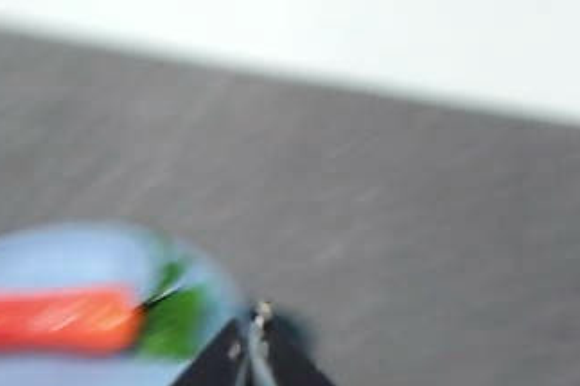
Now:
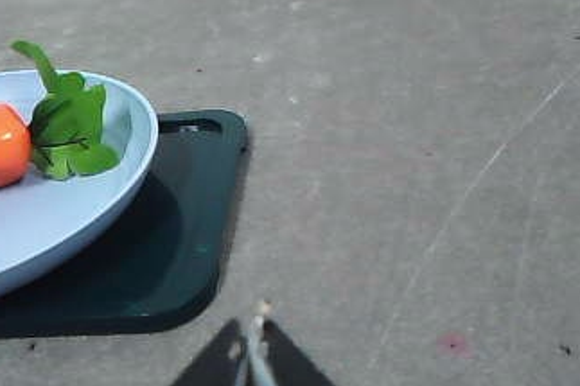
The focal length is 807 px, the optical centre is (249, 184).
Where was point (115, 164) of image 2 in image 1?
hidden
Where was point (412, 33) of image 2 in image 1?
[467, 262]
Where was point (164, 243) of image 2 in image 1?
out of view
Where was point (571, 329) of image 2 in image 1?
out of view
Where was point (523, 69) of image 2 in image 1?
[557, 338]
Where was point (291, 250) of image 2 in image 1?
out of view
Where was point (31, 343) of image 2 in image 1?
out of view
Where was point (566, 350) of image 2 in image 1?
out of view
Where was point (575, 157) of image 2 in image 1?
out of view
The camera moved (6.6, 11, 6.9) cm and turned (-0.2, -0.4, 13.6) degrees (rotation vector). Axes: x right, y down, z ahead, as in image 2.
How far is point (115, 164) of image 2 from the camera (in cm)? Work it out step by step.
In image 1: hidden, so can't triangulate
Estimated depth ~ 39.9 cm
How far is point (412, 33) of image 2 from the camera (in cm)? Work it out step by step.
In image 1: (467, 262)
Lens distortion: small
With the camera's turn undone = (467, 262) rotated by (0.2, 0.4, -13.6) degrees = (485, 205)
Parallax in y = 205 - 33 = 172 px
Pixels from centre = 205 - 184 = 21 px
Depth = (focal length * move down - pixels from centre * move ahead) / parallax = (807 * 11 - 21 * 6.9) / 172 = (8877 - 144.9) / 172 = 8732.1 / 172 = 50.8 cm
